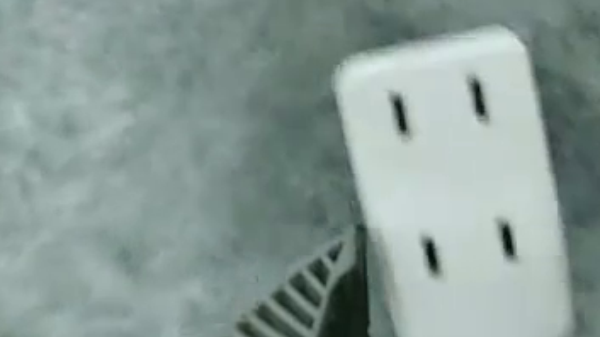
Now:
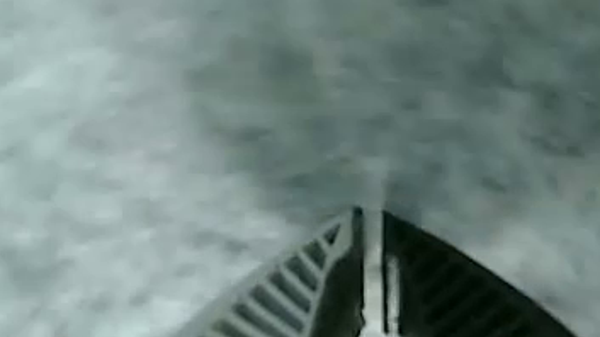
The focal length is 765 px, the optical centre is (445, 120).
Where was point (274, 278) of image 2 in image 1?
on the gripper
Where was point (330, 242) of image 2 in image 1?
on the gripper
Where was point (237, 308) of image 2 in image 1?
on the gripper
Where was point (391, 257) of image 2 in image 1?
on the gripper
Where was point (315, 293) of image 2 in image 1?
on the gripper
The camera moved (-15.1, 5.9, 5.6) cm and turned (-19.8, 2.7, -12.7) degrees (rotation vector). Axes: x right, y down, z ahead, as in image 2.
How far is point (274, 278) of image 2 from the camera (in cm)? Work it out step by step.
In image 1: it moves with the camera, so can't triangulate
Depth by eye ≈ 10.4 cm
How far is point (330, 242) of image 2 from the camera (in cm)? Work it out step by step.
In image 1: it moves with the camera, so can't triangulate
Depth by eye ≈ 11.3 cm
